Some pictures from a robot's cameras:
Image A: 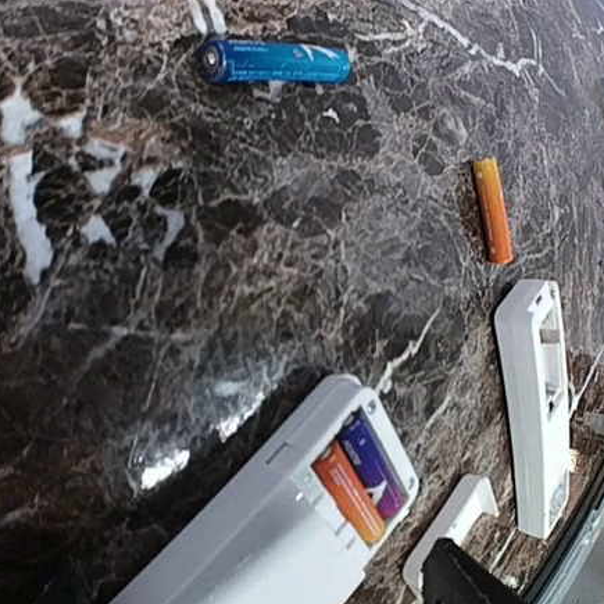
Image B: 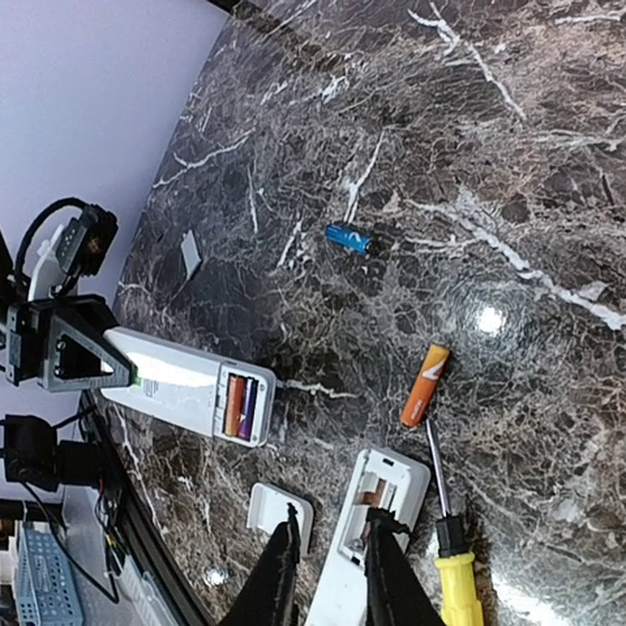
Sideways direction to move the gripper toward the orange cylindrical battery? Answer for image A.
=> right
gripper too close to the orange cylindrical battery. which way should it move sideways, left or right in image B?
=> left
